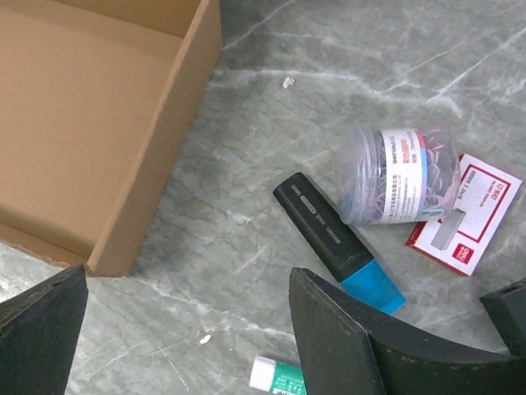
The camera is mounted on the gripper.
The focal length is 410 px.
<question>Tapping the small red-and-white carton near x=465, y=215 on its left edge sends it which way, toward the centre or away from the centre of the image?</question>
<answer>Away from the centre</answer>
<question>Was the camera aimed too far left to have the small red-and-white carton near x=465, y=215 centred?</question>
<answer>Yes</answer>
